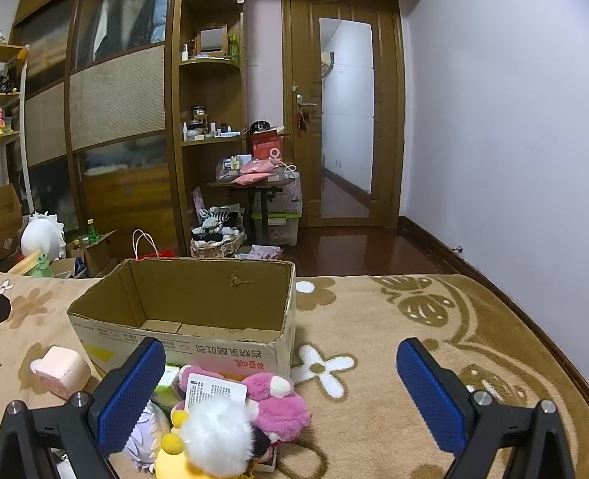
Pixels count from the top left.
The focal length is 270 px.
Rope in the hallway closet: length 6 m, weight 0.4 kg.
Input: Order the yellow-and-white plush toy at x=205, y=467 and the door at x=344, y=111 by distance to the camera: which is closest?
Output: yellow-and-white plush toy
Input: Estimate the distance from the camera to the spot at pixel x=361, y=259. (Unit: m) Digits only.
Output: 1.66
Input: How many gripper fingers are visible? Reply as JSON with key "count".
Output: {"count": 2}
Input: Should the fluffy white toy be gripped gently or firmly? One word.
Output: Gently
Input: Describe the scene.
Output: A gripper faces an open cardboard box on a beige and brown patterned blanket, with plush toys and other small items in front of it. Behind are a tall wooden cabinet with shelves, a cluttered small table and a wooden door with a mirror-like panel. A plain pale wall runs along the right side.
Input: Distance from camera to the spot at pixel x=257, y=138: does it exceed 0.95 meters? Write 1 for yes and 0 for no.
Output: 1
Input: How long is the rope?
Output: The rope is 6 m long.
